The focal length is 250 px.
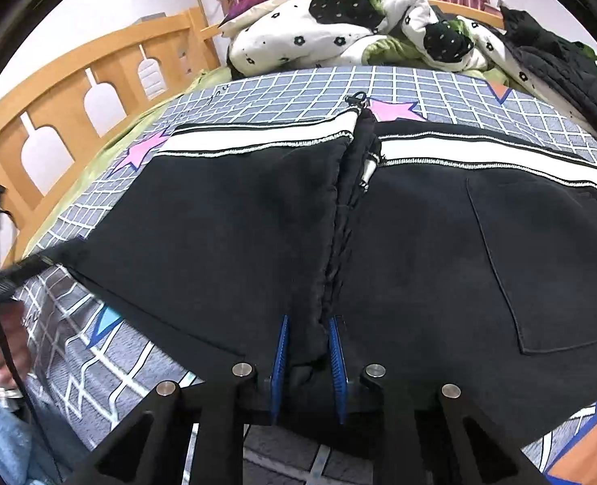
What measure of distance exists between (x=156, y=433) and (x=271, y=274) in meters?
0.113

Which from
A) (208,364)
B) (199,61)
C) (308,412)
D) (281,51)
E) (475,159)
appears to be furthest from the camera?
(199,61)

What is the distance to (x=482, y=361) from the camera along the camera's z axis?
9.3 centimetres

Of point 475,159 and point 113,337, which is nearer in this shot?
point 113,337

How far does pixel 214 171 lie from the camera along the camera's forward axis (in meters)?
0.227

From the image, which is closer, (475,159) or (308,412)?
(308,412)

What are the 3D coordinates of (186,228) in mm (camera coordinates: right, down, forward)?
(-91, -13, 191)

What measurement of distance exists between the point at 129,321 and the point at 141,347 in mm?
27

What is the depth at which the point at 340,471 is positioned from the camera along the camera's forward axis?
7.7 cm

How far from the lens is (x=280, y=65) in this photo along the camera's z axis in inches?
21.66

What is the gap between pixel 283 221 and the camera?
16.9cm

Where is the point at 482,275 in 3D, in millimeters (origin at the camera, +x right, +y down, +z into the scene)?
(112, 18, 121)

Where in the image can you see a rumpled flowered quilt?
(345, 28)

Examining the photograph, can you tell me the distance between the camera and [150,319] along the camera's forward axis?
0.147m

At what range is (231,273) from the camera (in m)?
0.157

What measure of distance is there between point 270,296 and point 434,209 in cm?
12.2

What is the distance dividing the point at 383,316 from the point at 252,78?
59.7 cm

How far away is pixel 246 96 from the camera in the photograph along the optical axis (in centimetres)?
46.3
